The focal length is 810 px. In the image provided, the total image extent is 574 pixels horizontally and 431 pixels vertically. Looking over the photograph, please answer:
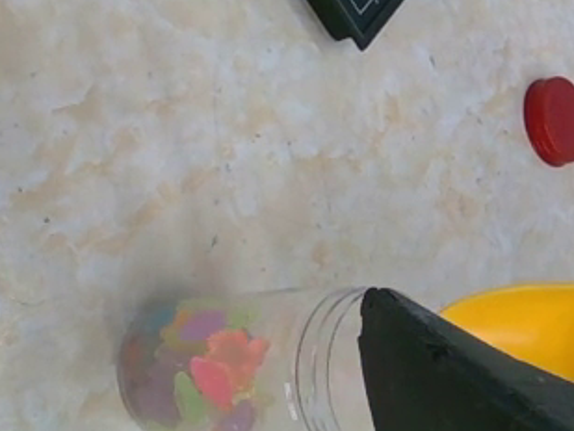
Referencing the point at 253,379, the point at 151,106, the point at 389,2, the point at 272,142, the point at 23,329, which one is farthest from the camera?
the point at 389,2

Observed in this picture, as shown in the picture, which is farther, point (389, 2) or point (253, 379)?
point (389, 2)

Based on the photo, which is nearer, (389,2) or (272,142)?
(272,142)

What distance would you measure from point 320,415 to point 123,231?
13.5 centimetres

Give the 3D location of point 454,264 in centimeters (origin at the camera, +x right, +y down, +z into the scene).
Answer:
(9.9, 3.0, 52.2)

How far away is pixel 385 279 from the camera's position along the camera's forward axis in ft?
1.561

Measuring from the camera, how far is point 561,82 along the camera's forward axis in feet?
2.031

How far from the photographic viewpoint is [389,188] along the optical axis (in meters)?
0.491

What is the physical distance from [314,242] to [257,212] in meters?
0.042

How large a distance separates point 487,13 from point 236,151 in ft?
0.864

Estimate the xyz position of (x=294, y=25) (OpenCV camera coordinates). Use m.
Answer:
(0.002, -0.106, 0.453)

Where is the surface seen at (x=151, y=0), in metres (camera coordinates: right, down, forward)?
(-0.066, -0.105, 0.385)

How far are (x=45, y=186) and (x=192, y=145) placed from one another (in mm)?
84

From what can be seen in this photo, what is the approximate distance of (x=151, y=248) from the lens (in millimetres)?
365

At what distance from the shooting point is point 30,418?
312mm

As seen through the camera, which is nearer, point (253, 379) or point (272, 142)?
point (253, 379)

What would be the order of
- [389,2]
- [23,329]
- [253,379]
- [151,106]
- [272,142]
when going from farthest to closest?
[389,2]
[272,142]
[151,106]
[23,329]
[253,379]

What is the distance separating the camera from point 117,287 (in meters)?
0.351

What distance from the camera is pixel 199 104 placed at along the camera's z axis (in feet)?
1.305

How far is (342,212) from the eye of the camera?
45.8 cm

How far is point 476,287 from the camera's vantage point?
535 millimetres

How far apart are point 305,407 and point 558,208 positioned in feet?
1.308

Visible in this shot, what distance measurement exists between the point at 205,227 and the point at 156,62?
0.273 feet
